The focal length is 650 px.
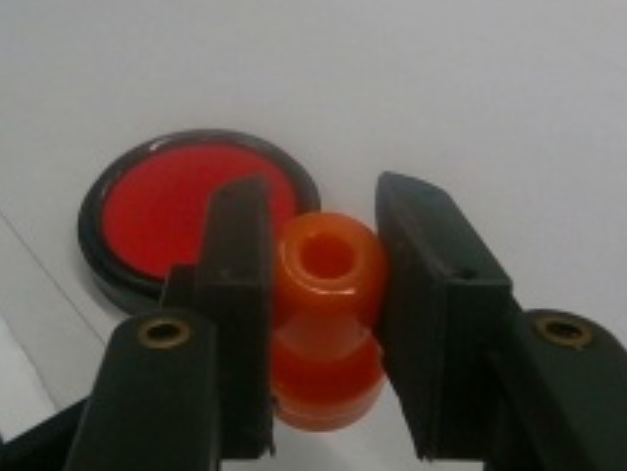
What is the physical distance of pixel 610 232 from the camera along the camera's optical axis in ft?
0.653

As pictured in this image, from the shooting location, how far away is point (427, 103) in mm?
241

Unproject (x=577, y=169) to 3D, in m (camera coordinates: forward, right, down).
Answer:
(0.217, 0.085, -0.022)

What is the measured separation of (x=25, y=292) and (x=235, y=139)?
0.077m

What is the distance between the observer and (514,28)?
0.278m

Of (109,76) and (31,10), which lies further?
(31,10)

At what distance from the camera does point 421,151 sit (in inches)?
8.75

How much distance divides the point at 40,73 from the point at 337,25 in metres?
0.125

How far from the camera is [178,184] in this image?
0.192 meters

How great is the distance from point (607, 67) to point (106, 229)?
0.200 metres

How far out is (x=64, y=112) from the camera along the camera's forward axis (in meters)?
0.233

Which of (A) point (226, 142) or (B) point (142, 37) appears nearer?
(A) point (226, 142)

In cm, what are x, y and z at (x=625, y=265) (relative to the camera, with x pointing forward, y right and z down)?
(19.0, 8.7, 0.8)

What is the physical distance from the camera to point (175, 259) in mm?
172

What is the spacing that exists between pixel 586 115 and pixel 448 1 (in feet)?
0.301

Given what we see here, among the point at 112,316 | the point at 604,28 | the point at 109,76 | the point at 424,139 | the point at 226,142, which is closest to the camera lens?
the point at 112,316

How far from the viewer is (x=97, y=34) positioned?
272 mm

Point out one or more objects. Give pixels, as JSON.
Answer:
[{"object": "orange stamp", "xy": [322, 316]}]
